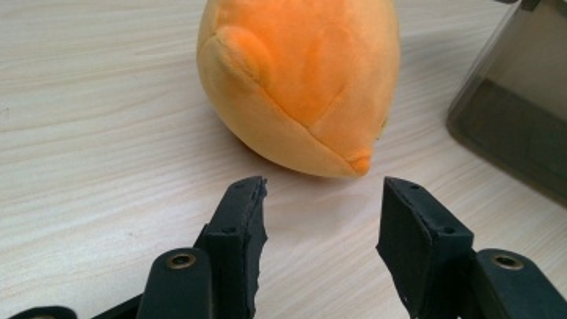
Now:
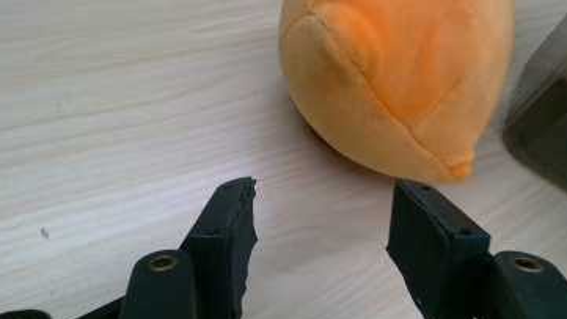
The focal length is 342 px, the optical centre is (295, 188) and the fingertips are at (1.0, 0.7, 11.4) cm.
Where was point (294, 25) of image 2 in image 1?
[204, 44]
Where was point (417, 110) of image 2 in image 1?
[310, 112]
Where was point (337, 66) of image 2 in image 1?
[233, 76]
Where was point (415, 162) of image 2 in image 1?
[319, 158]
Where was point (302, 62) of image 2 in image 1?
[210, 74]
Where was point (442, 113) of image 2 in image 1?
[333, 115]
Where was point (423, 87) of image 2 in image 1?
[312, 92]
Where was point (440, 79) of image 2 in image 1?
[327, 86]
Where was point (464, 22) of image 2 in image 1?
[341, 40]
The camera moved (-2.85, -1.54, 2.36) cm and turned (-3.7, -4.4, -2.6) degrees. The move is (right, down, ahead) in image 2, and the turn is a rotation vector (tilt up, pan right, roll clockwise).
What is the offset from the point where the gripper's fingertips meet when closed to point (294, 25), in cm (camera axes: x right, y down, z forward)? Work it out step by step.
In image 1: (204, 44)
Lens distortion: small
With the camera's turn undone = (204, 44) rotated by (3.7, 4.4, 2.6) degrees = (236, 16)
Disparity in x = 236 - 294 = -58 px
Pixels from centre = 236 - 295 = -59 px
Depth = (focal length * move right - pixels from centre * move ahead) / disparity = (342 * (-2.85) - (-59) * 2.36) / (-58) = (-974.7 - (-139.24)) / (-58) = -835.46 / (-58) = 14.4 cm
Right of the camera = (x - centre x) * depth / focal length = (294 - 295) * 14.4 / 342 = 0.0 cm
Down from the camera = (y - centre y) * depth / focal length = (25 - 188) * 14.4 / 342 = -6.9 cm
From the fingertips = (right, down, depth) - fingertips = (0.0, -6.9, 14.4) - (1.0, 0.7, 11.4) = (-1.0, -7.6, 3.0) cm
Is that point where the fingertips would close? no
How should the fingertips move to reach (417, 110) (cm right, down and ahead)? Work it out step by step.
In image 1: (310, 112)
Lens distortion: small
With the camera's turn undone = (310, 112) rotated by (3.7, 4.4, 2.6) degrees = (341, 89)
Disparity in x = 341 - 417 = -76 px
Pixels from centre = 341 - 295 = 46 px
Depth = (focal length * move right - pixels from centre * move ahead) / disparity = (342 * (-2.85) - 46 * 2.36) / (-76) = (-974.7 - 108.56) / (-76) = -1083.26 / (-76) = 14.3 cm
Right of the camera = (x - centre x) * depth / focal length = (417 - 295) * 14.3 / 342 = 5.1 cm
Down from the camera = (y - centre y) * depth / focal length = (110 - 188) * 14.3 / 342 = -3.3 cm
From the fingertips = (right, down, depth) - fingertips = (5.1, -3.3, 14.3) - (1.0, 0.7, 11.4) = (4.1, -4.0, 2.9) cm
Is that point where the fingertips would close? no
